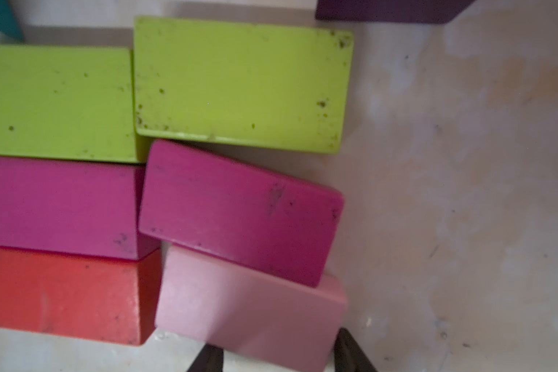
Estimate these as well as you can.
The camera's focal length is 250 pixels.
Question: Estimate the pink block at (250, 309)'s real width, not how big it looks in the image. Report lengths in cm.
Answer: Something like 2.9cm.

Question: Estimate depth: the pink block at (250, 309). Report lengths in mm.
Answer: The depth is 80mm.

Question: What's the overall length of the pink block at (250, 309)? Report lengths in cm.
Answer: Around 6.0cm long.

